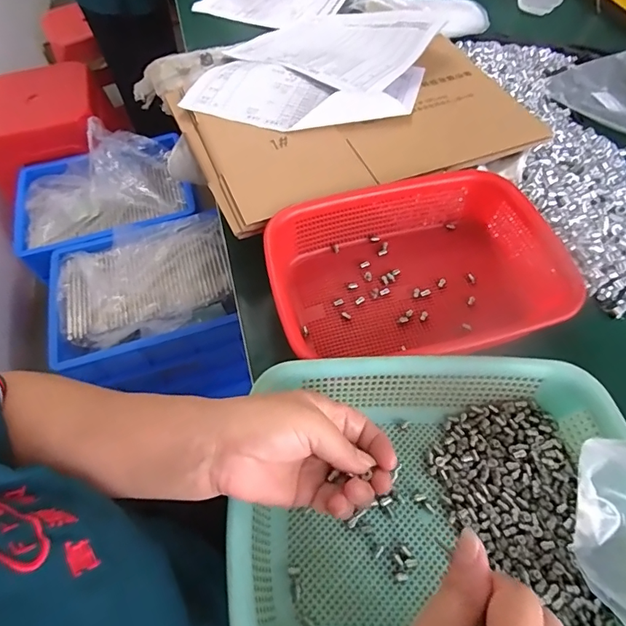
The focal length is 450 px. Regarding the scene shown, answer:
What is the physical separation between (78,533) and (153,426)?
7.8 centimetres

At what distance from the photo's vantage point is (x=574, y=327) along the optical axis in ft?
1.637

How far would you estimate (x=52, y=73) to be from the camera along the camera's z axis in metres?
1.175

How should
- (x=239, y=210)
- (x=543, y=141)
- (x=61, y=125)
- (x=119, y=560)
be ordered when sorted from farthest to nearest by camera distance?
1. (x=61, y=125)
2. (x=543, y=141)
3. (x=239, y=210)
4. (x=119, y=560)

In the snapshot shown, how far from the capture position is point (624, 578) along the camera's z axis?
1.070 ft

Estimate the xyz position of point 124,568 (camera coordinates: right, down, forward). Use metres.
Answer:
(-0.104, 0.139, 0.256)

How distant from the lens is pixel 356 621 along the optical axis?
0.356 m

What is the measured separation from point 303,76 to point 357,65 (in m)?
0.077

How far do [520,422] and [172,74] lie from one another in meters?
0.669

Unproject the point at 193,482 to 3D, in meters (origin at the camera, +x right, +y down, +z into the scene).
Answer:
(-0.077, 0.108, 0.297)

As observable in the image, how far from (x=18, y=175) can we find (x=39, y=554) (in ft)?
4.000

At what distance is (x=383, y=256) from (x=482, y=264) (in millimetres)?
112

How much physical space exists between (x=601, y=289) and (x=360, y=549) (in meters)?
0.372

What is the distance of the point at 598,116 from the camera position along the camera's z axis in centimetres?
62.3

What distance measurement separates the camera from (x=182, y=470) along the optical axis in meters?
0.297

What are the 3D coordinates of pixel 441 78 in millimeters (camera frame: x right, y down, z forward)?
(181, -334, 629)

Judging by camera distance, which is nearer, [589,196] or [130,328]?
[589,196]

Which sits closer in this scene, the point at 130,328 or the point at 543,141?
the point at 543,141

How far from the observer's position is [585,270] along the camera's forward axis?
1.683ft

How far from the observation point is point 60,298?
921mm

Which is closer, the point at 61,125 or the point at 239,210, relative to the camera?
the point at 239,210

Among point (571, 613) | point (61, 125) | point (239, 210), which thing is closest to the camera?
point (571, 613)

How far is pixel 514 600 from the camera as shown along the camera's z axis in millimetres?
237
